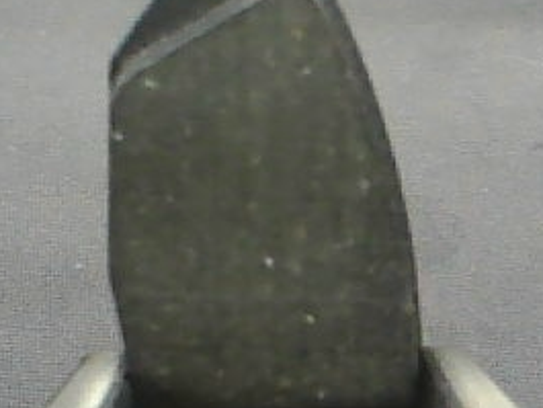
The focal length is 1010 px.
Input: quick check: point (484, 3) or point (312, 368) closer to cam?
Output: point (312, 368)
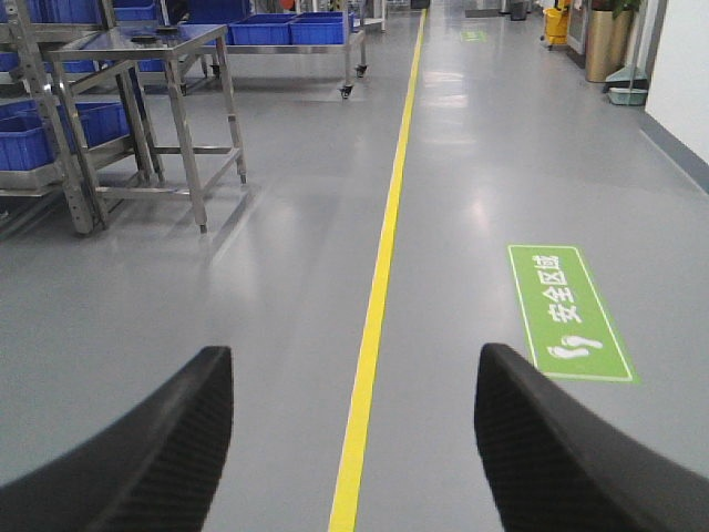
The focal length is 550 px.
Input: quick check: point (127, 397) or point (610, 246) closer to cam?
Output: point (127, 397)
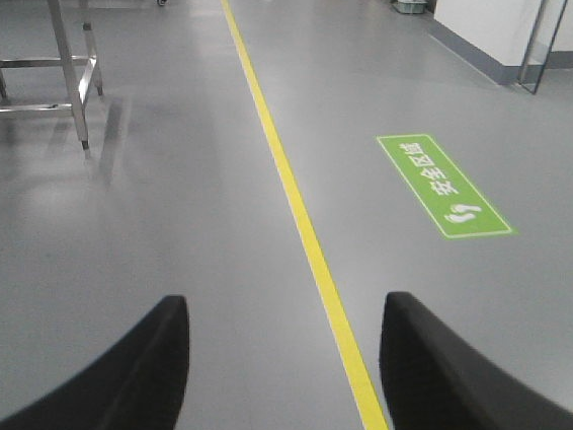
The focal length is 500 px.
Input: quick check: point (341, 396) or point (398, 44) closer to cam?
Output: point (341, 396)
